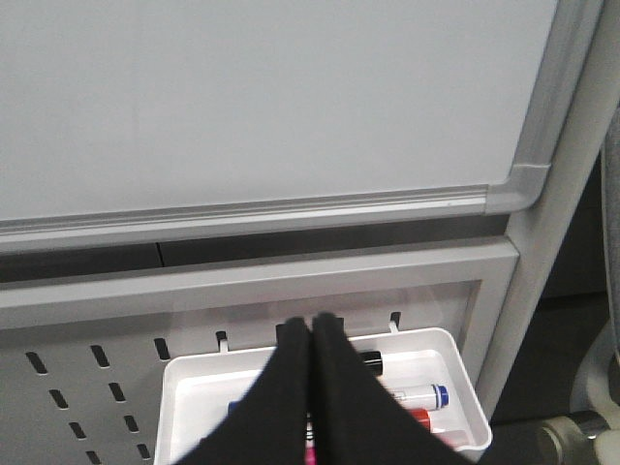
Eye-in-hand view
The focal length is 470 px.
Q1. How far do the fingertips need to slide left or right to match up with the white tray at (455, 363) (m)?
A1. right by 0.099 metres

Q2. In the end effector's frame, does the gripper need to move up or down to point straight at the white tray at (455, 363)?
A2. down

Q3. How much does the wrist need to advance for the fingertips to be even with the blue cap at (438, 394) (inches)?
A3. about 6.1 inches

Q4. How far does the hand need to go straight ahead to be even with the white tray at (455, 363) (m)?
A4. about 0.171 metres

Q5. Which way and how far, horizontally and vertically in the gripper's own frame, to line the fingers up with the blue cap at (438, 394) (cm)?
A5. right by 8.3 centimetres and down by 14.5 centimetres

